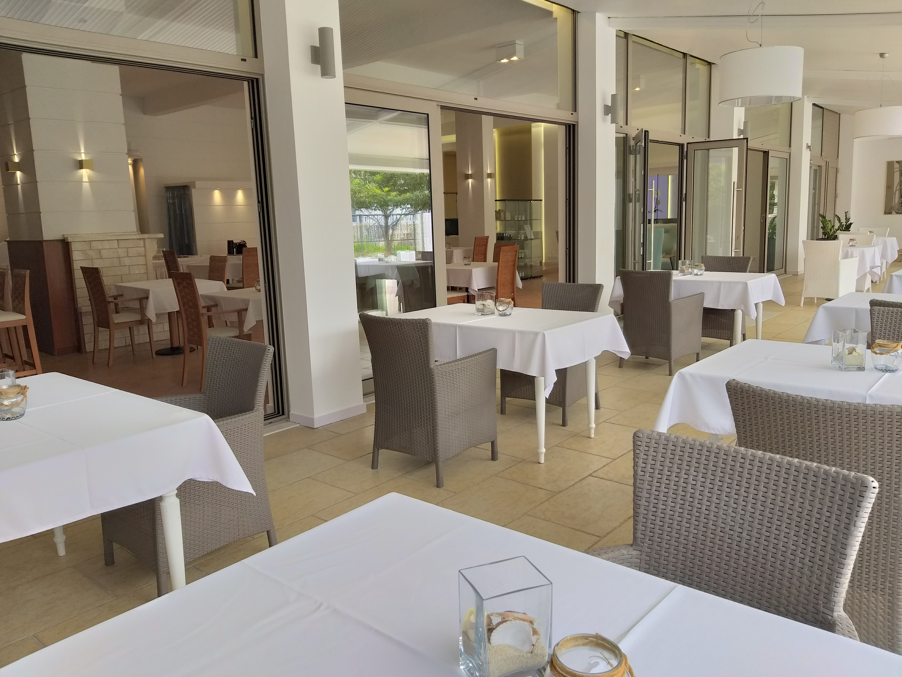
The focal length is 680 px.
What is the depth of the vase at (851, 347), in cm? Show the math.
Endpoints: (849, 328), (849, 370)
Actual span: about 15.5 cm
Span in pixels = 370 - 328 = 42 px
Depth = focal length * actual span / span in pixels = 680 * 15.5 / 42 = 251.0 cm
